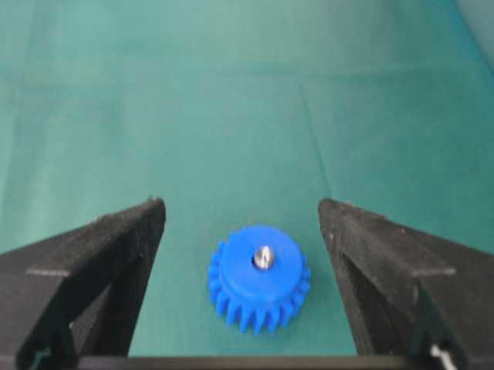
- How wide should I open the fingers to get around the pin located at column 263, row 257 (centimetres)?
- 1.2 centimetres
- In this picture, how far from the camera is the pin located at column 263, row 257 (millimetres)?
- 300 millimetres
